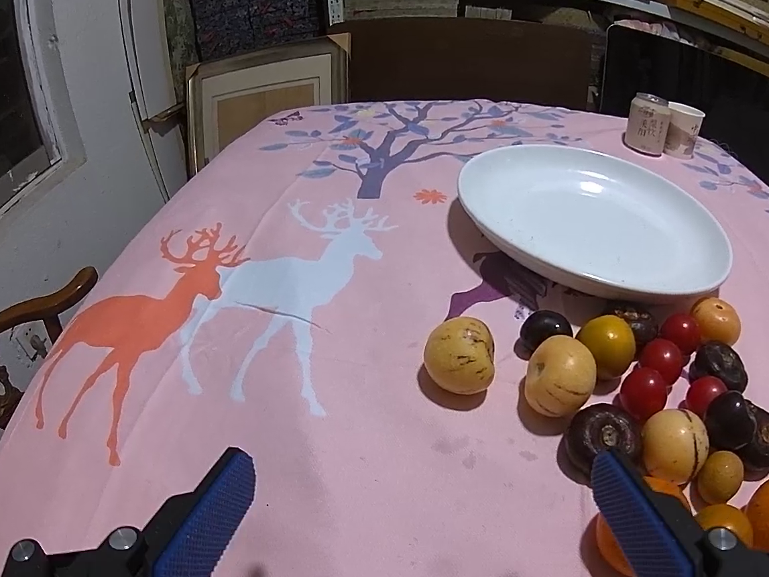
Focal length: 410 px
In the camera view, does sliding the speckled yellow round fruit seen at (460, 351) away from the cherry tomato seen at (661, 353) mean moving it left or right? left
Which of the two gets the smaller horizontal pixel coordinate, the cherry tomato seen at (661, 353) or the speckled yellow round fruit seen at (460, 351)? the speckled yellow round fruit
